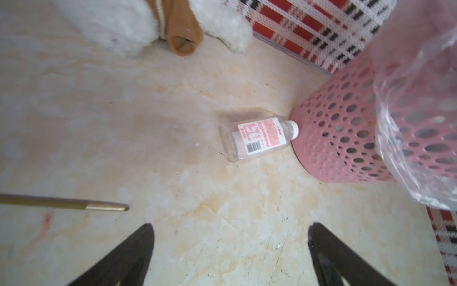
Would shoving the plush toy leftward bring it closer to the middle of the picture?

no

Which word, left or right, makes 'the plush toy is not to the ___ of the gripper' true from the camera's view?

right

